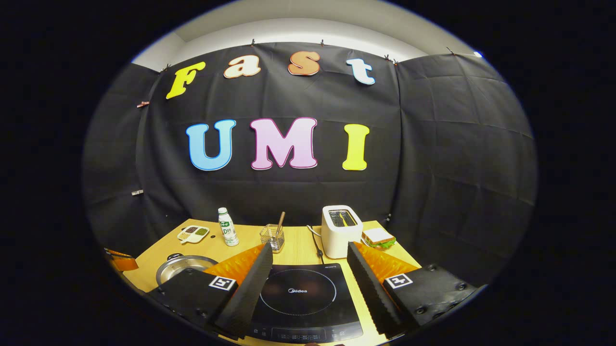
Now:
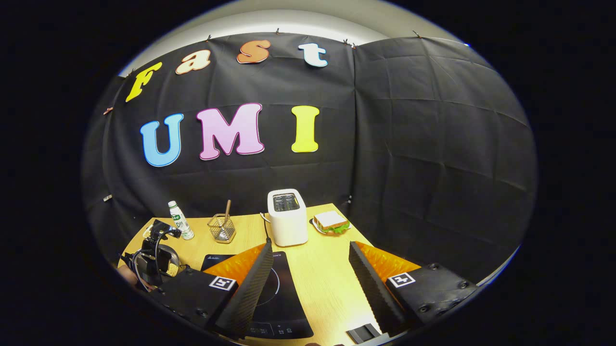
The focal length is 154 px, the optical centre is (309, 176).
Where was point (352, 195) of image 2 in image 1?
[391, 214]
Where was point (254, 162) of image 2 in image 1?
[305, 176]
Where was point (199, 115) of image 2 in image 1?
[253, 124]
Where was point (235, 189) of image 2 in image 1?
[284, 200]
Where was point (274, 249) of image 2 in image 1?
[326, 259]
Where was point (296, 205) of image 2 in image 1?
[352, 222]
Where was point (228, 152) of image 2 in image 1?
[281, 164]
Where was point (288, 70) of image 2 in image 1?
[339, 86]
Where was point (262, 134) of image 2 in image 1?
[315, 150]
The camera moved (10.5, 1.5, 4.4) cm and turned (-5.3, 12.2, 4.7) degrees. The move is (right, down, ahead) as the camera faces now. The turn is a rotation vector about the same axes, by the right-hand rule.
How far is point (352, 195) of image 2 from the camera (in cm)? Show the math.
Same point in image 1: (391, 214)
Lens distortion: too large to triangulate
Depth ≈ 117.4 cm
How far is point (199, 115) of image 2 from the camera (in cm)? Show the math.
Same point in image 1: (253, 124)
Lens distortion: too large to triangulate
Depth ≈ 65.5 cm
